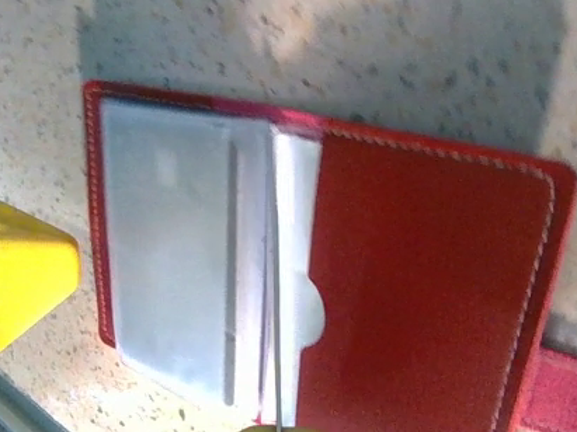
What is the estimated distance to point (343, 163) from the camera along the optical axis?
0.133 m

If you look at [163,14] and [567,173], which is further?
[163,14]

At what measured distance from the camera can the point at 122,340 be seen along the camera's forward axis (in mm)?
201

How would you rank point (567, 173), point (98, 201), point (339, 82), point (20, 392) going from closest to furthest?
point (567, 173)
point (339, 82)
point (98, 201)
point (20, 392)

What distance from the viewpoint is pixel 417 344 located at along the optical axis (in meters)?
0.128

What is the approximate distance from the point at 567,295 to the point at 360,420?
0.062 metres

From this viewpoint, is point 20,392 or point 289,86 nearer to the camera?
point 289,86

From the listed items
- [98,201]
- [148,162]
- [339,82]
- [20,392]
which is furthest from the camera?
[20,392]

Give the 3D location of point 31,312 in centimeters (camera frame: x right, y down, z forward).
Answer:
(-7.3, 2.7, 15.2)

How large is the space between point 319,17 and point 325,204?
0.148 ft

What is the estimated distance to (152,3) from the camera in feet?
0.558

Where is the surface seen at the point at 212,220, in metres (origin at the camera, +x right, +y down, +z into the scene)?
(-0.022, 0.002, 0.156)

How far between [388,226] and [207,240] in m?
0.057

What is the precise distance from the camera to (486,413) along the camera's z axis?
120 millimetres

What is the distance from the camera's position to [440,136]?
0.125 meters

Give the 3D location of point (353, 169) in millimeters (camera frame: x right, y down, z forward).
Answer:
(15, -11, 131)

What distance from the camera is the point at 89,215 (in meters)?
0.203

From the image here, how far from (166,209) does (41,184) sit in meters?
0.097

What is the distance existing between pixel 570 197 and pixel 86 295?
195 millimetres

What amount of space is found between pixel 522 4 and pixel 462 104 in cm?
2.2

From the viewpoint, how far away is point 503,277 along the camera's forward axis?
113mm

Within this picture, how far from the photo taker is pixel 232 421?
7.53 inches

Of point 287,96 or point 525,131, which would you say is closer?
point 525,131
